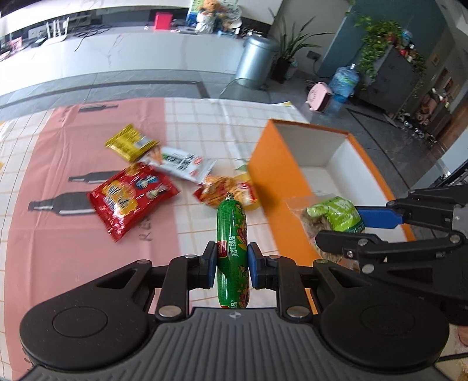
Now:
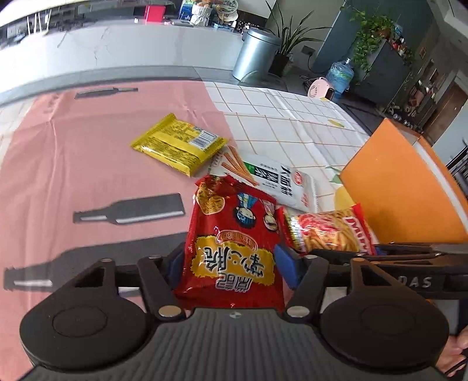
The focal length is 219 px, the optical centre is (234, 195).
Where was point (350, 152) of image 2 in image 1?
hidden
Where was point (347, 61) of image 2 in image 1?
[352, 66]
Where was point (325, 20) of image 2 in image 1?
[329, 26]
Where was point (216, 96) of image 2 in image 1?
[169, 109]
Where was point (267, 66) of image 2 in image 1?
[265, 71]
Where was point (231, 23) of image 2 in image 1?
[234, 29]
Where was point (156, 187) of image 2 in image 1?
[111, 167]
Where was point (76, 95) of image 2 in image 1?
[79, 110]
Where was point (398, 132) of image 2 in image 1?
[274, 129]
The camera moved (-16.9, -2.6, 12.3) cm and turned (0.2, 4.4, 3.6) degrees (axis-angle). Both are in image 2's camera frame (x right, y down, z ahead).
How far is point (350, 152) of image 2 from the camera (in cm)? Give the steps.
Match in image 1: hidden, so can't triangulate
Estimated depth: about 36.1 cm
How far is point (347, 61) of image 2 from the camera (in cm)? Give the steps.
Match in image 1: (352, 66)
Lens distortion: too large to triangulate
Estimated depth: about 177.1 cm
